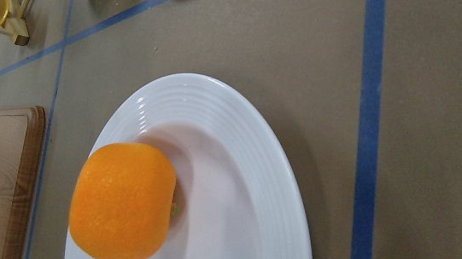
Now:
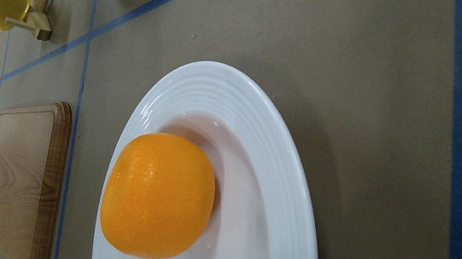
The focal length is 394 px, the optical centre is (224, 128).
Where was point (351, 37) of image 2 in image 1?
[284, 55]
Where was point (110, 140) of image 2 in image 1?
[80, 143]
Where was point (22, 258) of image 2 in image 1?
out of view
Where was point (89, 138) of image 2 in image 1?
[61, 141]
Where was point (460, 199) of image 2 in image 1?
[361, 199]
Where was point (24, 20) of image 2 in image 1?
[2, 26]
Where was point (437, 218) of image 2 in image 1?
[344, 215]
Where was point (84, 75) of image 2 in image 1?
[58, 81]
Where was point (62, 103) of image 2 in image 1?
[37, 107]
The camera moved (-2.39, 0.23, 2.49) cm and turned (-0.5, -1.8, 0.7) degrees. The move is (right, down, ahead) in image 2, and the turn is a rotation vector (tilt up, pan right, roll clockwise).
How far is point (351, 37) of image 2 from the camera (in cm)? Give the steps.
Match in image 1: (284, 55)
Lens distortion: small
With the camera's turn undone = (284, 55) rotated by (0.5, 1.8, -0.7) degrees = (296, 50)
Shift in x = 296 - 351 = -55 px
Pixels from centre = 296 - 224 = 72 px
Depth = (focal length × move right - pixels from centre × move ahead) / shift = (394 × (-2.39) - 72 × 2.49) / (-55) = (-941.66 - 179.28) / (-55) = -1120.94 / (-55) = 20.4 cm
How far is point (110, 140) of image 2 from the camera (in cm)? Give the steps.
Match in image 1: (80, 143)
Lens distortion: small
With the camera's turn undone = (80, 143) rotated by (0.5, 1.8, -0.7) degrees = (94, 141)
Shift in x = 94 - 110 = -16 px
Pixels from centre = 94 - 224 = -130 px
Depth = (focal length × move right - pixels from centre × move ahead) / shift = (394 × (-2.39) - (-130) × 2.49) / (-16) = (-941.66 - (-323.7)) / (-16) = -617.96 / (-16) = 38.6 cm
